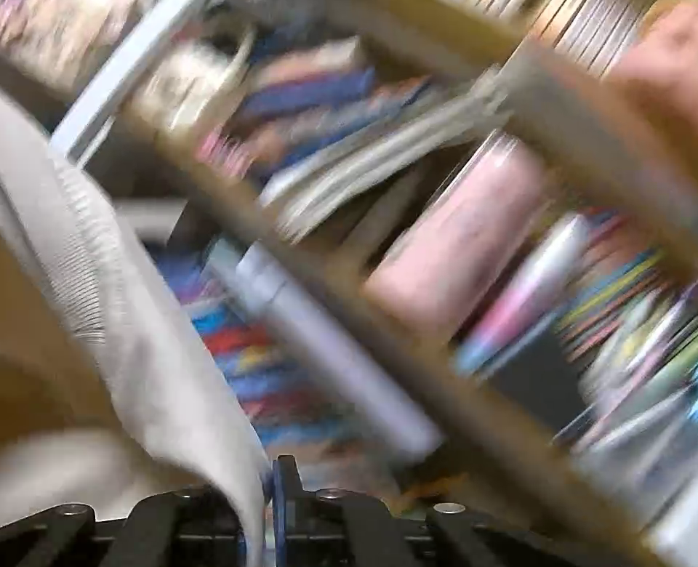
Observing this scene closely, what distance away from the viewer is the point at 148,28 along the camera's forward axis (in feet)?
1.66

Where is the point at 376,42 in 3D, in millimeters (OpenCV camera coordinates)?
(41, -282, 596)

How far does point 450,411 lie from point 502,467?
80 millimetres

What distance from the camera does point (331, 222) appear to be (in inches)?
18.72

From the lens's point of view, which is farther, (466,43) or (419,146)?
(466,43)

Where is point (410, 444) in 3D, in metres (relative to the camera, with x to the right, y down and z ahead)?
(0.046, 0.112, 0.372)

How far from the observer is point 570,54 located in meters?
0.40

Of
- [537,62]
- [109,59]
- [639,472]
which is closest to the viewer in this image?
[639,472]

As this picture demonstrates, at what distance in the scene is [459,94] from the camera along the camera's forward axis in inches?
17.21

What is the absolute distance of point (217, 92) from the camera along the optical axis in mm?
503

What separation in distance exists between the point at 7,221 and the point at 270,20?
1.660ft

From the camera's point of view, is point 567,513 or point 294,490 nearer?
point 294,490

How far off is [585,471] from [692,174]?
10.05 inches

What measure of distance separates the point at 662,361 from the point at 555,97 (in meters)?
0.22

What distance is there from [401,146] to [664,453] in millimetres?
313

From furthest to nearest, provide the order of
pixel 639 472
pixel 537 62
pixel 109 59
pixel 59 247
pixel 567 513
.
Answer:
pixel 109 59 > pixel 567 513 > pixel 537 62 > pixel 639 472 > pixel 59 247

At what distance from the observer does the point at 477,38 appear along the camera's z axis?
19.43 inches

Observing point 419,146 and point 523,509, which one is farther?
point 523,509

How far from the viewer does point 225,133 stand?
21.07 inches

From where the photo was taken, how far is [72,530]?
69 millimetres

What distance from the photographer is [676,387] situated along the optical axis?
354 millimetres

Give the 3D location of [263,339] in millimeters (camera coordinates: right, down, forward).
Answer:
(-82, 54, 516)

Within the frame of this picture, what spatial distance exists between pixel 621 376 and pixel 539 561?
36.3cm
